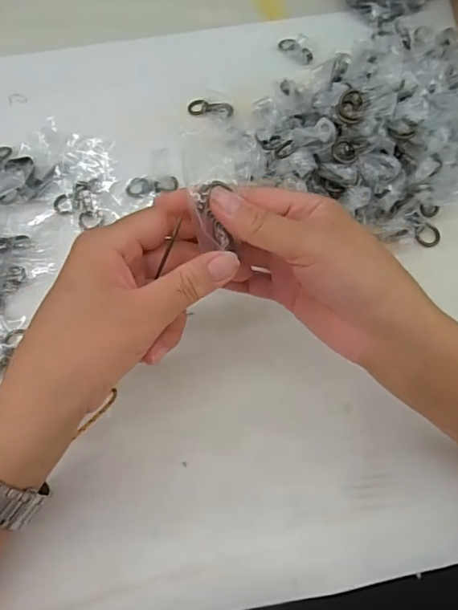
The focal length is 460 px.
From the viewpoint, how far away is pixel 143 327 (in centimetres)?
25.8

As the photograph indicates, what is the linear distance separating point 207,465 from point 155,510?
4.4 cm

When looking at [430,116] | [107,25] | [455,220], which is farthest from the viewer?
[107,25]

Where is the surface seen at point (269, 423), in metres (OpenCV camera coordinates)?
(0.029, 0.084, 0.327)

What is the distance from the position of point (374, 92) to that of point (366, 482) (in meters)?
0.285

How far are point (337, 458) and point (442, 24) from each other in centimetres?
50.7

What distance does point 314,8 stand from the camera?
581 millimetres

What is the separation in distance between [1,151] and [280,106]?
281 millimetres

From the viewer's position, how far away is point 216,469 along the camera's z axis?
1.036 feet

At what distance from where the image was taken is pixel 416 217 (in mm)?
406

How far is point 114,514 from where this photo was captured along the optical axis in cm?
29.7

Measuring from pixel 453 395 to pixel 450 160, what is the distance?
0.724ft

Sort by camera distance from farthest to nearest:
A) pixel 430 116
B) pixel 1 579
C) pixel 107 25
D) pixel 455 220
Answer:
pixel 107 25 > pixel 455 220 > pixel 430 116 > pixel 1 579

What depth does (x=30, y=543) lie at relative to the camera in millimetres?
280

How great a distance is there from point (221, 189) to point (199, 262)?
46mm

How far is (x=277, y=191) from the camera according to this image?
28.6 centimetres

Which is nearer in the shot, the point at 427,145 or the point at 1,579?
the point at 1,579

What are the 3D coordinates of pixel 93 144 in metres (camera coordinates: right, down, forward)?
(-0.131, -0.156, 0.449)

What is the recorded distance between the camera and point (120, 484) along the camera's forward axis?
30.5 cm

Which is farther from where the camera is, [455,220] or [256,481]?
[455,220]

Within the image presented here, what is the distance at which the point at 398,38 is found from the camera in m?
0.519

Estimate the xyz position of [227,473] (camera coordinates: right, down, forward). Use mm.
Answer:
(-1, 114, 314)

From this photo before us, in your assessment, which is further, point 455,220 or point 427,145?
point 455,220
